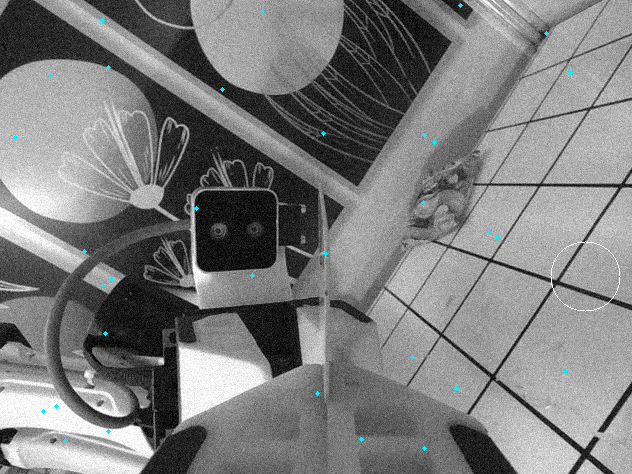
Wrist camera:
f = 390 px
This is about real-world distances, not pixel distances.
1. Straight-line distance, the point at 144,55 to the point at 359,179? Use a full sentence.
The point at 144,55 and the point at 359,179 are 0.407 m apart.
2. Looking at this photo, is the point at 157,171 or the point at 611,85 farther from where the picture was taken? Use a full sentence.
Looking at the point at 157,171 and the point at 611,85, the one further back is the point at 157,171.
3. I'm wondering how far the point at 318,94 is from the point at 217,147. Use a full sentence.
The estimated distance from the point at 318,94 to the point at 217,147 is 0.195 m.
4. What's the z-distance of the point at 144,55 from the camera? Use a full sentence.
Relative to the camera, the point at 144,55 sits at a depth of 0.620 m.
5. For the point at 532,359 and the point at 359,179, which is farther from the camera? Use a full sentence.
Out of the point at 532,359 and the point at 359,179, the one further from the camera is the point at 359,179.
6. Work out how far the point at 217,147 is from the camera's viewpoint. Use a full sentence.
The point at 217,147 appears at a camera distance of 0.656 m.
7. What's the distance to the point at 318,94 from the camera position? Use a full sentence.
The estimated depth of the point at 318,94 from the camera is 0.667 m.
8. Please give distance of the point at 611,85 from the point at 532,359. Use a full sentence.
The point at 611,85 and the point at 532,359 sit about 0.315 m from each other.
